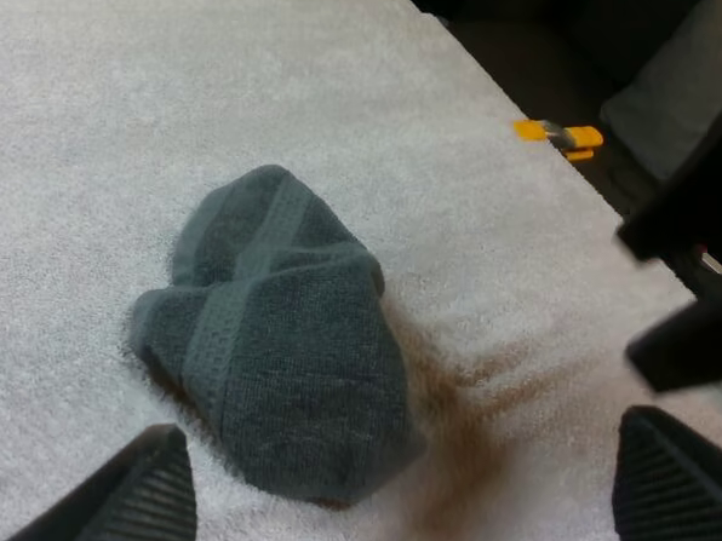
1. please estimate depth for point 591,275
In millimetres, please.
Approximately 655 millimetres.
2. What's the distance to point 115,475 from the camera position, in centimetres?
The depth is 8.6 centimetres.
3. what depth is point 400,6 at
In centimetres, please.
It's 86.2 centimetres away.
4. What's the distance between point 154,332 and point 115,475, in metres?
0.358 metres
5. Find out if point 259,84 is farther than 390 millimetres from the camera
yep
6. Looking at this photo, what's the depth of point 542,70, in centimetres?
134.5 centimetres.
